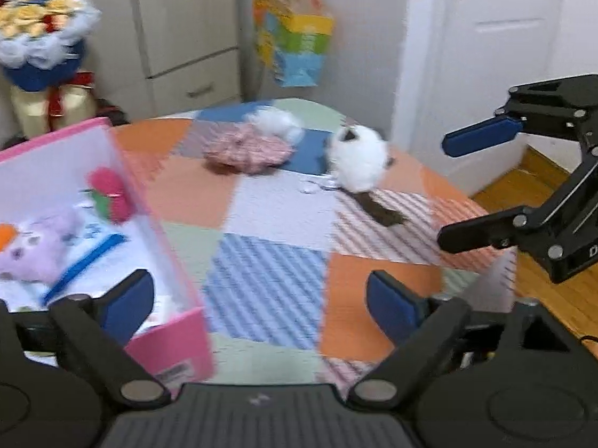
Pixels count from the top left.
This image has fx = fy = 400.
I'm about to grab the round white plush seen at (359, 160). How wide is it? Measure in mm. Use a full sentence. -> The width across the round white plush seen at (359, 160) works out to 74 millimetres.
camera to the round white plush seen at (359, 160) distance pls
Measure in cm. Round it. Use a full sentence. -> The round white plush seen at (359, 160) sits 45 centimetres from the camera.
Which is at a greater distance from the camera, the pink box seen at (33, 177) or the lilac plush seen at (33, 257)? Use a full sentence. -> Seen from the camera, of the pink box seen at (33, 177) and the lilac plush seen at (33, 257) the further one is the pink box.
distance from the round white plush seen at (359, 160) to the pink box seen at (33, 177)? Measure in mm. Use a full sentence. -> As the crow flies, the round white plush seen at (359, 160) to the pink box seen at (33, 177) is 381 millimetres.
